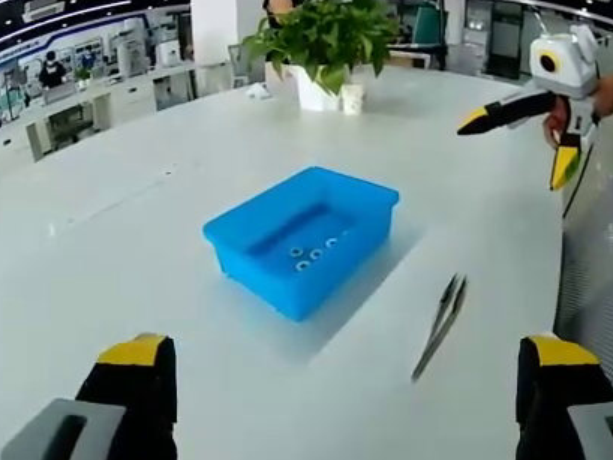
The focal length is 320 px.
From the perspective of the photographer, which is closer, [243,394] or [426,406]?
[426,406]

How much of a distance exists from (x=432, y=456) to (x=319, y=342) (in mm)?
122

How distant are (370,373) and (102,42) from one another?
630.8 cm

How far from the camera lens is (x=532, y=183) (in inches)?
16.24

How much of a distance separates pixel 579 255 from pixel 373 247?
10.38 inches

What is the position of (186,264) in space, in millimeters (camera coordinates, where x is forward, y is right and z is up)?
(322, -129, -38)

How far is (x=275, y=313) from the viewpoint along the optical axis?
0.865 feet

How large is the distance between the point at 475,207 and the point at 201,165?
17.69 inches

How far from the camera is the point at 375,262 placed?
307 mm

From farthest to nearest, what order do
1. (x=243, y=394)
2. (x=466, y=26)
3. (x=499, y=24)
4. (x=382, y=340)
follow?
1. (x=466, y=26)
2. (x=499, y=24)
3. (x=382, y=340)
4. (x=243, y=394)

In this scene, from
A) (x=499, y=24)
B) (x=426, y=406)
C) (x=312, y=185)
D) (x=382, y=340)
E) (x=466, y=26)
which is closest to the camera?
(x=426, y=406)

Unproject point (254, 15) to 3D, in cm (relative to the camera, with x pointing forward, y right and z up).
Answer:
(294.6, -66.9, 237.8)

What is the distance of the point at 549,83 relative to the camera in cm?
24.7

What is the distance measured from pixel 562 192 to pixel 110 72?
19.627ft

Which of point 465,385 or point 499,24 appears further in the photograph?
point 499,24

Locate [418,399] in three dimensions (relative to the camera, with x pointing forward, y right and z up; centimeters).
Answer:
(18.7, 7.3, -11.9)

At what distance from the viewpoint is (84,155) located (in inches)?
26.37

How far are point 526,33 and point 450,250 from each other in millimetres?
5954

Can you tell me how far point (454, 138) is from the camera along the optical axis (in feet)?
1.931

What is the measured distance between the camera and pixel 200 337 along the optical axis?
0.245 metres

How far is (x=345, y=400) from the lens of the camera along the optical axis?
19.4 cm

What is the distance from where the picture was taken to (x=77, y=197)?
476mm

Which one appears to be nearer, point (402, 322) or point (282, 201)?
point (402, 322)
